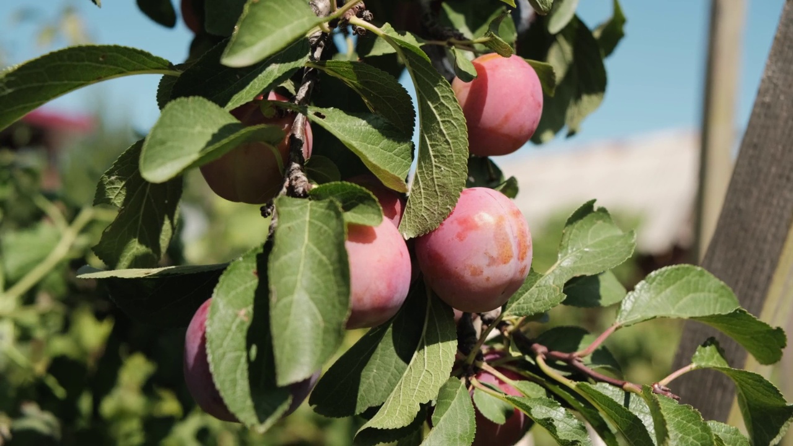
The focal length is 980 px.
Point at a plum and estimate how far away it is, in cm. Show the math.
Pixel: (207, 381)
Opposite edges: (184, 352), (292, 411)
Span in pixels = √((292 - 184)² + (411 - 352)²) = 123 px
Real span ≈ 4.2 cm
Distance from the camera = focal length · real span / span in pixels = 980 · 4.2 / 123 = 33.5 cm
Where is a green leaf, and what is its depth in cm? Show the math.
Pixel: (432, 145)
Opposite edges: (422, 51), (437, 226)
Span in pixels = √((437 - 422)² + (226 - 51)²) = 176 px
Real span ≈ 6.4 cm
Distance from the camera = focal length · real span / span in pixels = 980 · 6.4 / 176 = 35.6 cm
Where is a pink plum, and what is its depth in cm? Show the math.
Pixel: (477, 253)
Opposite edges: (450, 305), (504, 195)
Span in pixels = √((504 - 450)² + (305 - 195)²) = 123 px
Real span ≈ 4.5 cm
Distance from the camera = focal length · real span / span in pixels = 980 · 4.5 / 123 = 35.9 cm
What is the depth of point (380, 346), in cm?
38.0
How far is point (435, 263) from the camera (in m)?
0.37
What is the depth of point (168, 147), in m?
0.31
